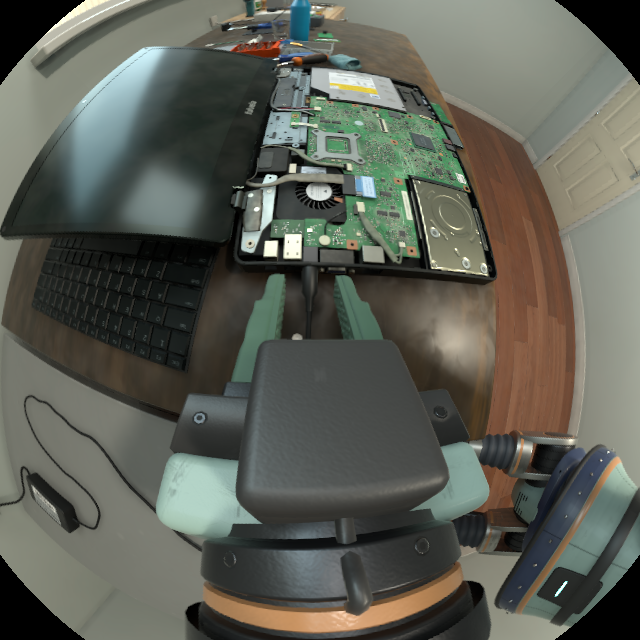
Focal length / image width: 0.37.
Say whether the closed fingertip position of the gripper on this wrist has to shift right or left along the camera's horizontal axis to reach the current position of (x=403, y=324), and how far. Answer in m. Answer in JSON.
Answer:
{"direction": "right", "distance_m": 0.076}

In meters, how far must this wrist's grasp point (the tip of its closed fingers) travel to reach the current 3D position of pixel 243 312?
0.06

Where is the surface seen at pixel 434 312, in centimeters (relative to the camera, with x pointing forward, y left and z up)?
(19.4, -10.1, 0.7)

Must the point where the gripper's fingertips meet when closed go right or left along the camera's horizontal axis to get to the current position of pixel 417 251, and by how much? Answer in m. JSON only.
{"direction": "right", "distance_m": 0.089}

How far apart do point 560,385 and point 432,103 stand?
72.83 inches

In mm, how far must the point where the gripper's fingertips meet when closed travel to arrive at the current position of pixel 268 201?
82

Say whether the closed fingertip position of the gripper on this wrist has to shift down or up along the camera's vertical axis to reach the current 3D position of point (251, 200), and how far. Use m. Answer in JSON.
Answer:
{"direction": "up", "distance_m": 0.074}

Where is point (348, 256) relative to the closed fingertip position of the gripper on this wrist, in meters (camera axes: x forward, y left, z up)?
(0.010, -0.029, 0.024)

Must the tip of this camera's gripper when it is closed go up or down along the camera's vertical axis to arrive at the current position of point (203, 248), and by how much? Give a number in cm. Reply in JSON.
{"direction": "up", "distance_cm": 3.7}

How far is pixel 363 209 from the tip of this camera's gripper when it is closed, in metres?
0.08

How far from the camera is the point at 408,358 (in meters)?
0.18

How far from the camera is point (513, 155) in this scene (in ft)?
4.50

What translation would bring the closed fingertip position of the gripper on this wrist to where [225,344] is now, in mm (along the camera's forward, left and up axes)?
(8, 66, -43)

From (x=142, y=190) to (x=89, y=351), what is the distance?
165 mm

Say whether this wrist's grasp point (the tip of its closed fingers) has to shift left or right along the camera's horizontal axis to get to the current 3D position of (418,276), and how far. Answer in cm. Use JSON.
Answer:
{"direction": "right", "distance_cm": 9.1}

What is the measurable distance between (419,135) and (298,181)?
176mm

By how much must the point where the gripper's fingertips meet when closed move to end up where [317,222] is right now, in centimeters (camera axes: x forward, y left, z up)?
(1.5, -0.5, 5.4)

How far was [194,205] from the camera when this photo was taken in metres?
0.15

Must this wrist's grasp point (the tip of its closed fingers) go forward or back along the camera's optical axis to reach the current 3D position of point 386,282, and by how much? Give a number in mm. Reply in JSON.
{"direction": "forward", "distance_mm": 28}

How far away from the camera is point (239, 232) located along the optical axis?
171 millimetres
